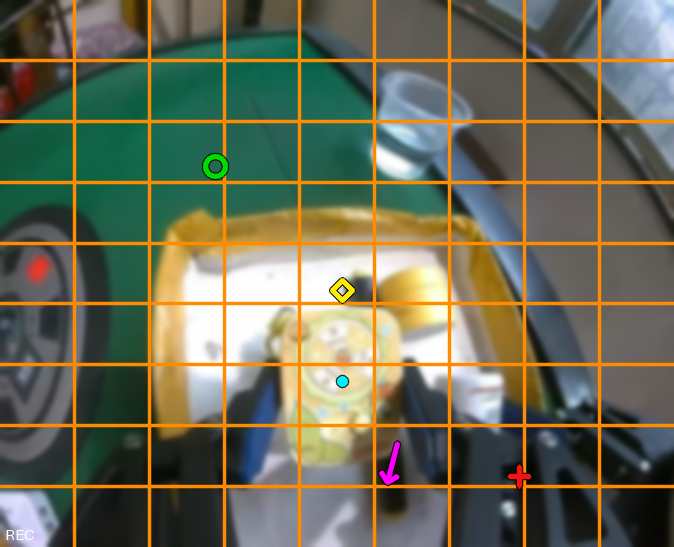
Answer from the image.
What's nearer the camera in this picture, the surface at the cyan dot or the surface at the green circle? surface at the cyan dot
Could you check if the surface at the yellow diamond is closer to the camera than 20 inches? Yes
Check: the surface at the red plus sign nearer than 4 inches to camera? Yes
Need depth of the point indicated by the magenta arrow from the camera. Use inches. 4.8
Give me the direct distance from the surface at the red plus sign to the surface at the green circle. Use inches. 9.9
